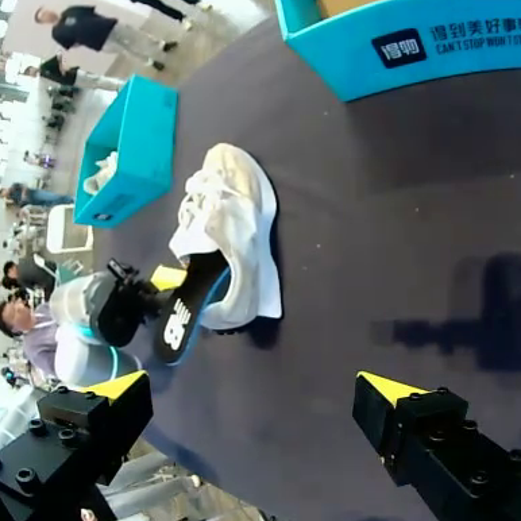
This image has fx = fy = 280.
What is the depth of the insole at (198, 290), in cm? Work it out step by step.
Actual span ≈ 14.4 cm
Edges: (162, 358), (219, 252)
Span in pixels = √((219 - 162)² + (358 - 252)²) = 120 px
Depth = focal length × actual span / span in pixels = 280 × 14.4 / 120 = 33.6 cm
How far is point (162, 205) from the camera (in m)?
0.615
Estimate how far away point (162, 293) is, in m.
0.365
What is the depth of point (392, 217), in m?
0.292
